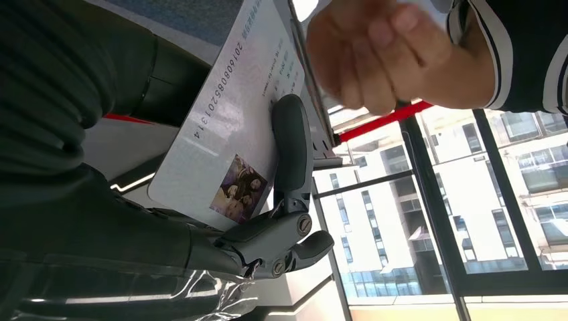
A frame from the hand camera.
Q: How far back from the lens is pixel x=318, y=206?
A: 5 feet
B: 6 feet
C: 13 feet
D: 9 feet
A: C
